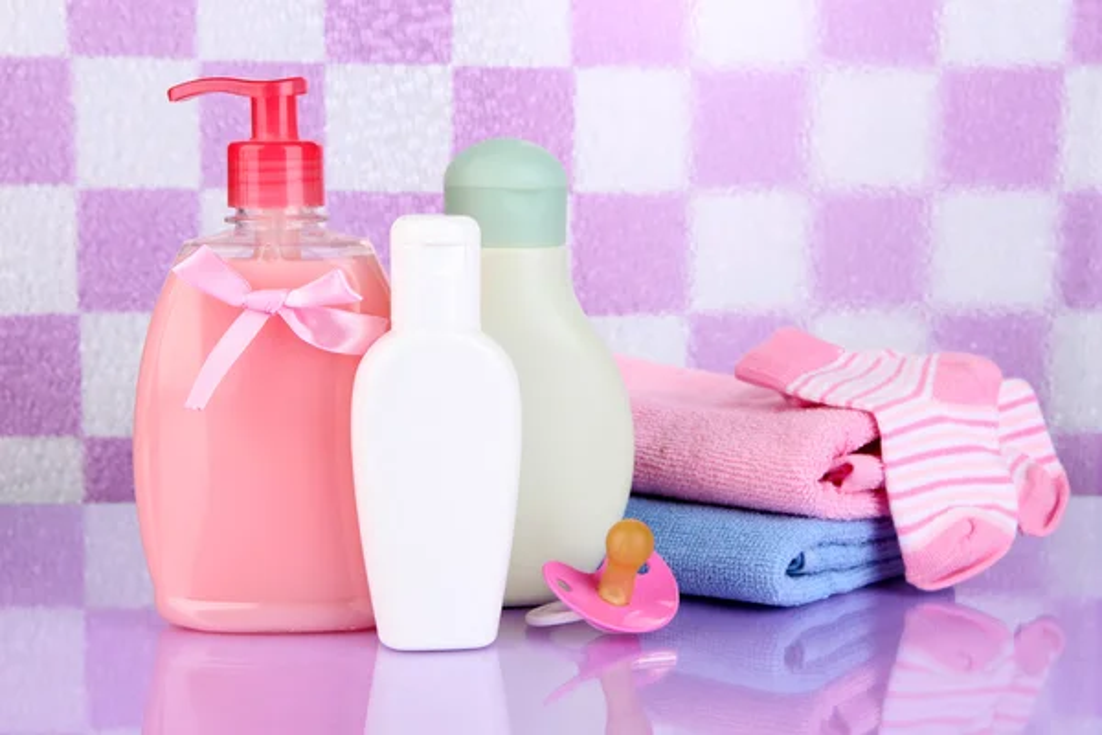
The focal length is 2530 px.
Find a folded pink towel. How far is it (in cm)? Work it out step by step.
Pixel: (750, 445)
Opposite edges: (632, 412), (882, 484)
Size in pixels = sqrt((882 - 632)^2 + (484 - 412)^2) = 260 px
Actual size ≈ 9.4 cm
Distance from the camera = focal length * actual size / size in pixels = 2530 * 9.4 / 260 = 91.5 cm
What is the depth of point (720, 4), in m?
1.139
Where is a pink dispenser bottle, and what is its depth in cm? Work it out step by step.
Pixel: (256, 397)
Opposite edges: (245, 629), (278, 83)
Size in pixels = sqrt((278 - 245)^2 + (629 - 83)^2) = 547 px
Actual size ≈ 17.8 cm
Distance from the camera = focal length * actual size / size in pixels = 2530 * 17.8 / 547 = 82.3 cm
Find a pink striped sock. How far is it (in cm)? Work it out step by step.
Pixel: (915, 443)
Opposite edges: (794, 329), (1007, 550)
Size in pixels = sqrt((1007 - 794)^2 + (550 - 329)^2) = 307 px
Actual size ≈ 11.1 cm
Distance from the camera = focal length * actual size / size in pixels = 2530 * 11.1 / 307 = 91.5 cm
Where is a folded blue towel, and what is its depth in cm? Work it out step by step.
Pixel: (766, 552)
Opposite edges: (627, 515), (902, 566)
Size in pixels = sqrt((902 - 627)^2 + (566 - 515)^2) = 280 px
Actual size ≈ 9.9 cm
Distance from the camera = focal length * actual size / size in pixels = 2530 * 9.9 / 280 = 89.5 cm
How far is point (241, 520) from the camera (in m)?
0.821
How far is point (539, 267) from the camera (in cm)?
85.4
